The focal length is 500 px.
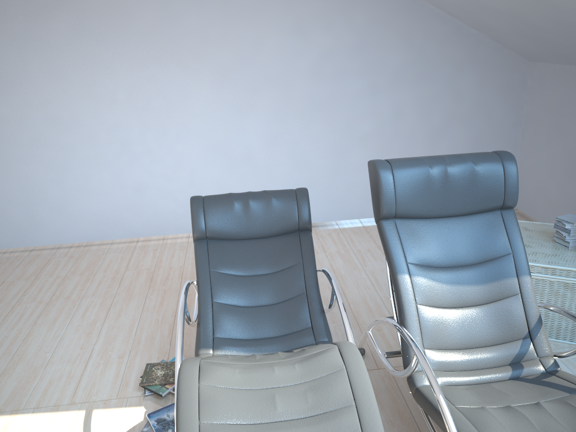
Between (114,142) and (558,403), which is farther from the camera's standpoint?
(114,142)

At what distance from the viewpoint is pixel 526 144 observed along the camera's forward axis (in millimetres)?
4933

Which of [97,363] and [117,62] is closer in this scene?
[97,363]

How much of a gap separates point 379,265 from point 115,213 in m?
2.54

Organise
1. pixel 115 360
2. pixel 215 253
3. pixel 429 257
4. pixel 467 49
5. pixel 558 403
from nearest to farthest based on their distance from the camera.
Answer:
pixel 558 403, pixel 429 257, pixel 215 253, pixel 115 360, pixel 467 49

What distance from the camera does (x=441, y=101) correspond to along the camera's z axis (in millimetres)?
4785

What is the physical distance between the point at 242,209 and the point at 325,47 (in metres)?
2.16

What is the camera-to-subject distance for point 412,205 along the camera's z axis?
2473 mm

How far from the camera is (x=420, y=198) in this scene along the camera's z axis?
8.12 ft

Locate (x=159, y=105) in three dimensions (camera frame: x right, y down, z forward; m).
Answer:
(-1.16, -0.99, 4.49)

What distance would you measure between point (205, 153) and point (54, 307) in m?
1.86

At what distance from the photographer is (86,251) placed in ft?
15.5

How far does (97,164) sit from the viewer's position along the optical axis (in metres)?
4.60

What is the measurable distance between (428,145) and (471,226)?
2.56 metres

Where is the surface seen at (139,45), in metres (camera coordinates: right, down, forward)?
(-1.28, -1.47, 4.30)

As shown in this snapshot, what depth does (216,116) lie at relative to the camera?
4583 mm

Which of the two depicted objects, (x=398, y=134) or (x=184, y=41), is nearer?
(x=184, y=41)

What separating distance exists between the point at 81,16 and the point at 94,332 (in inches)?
103

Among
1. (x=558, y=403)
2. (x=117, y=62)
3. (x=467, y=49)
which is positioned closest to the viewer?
(x=558, y=403)

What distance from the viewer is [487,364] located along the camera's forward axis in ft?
7.56

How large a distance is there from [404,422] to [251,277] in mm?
1113

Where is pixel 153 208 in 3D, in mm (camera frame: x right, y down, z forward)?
(-1299, -68, 4811)

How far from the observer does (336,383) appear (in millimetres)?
1758
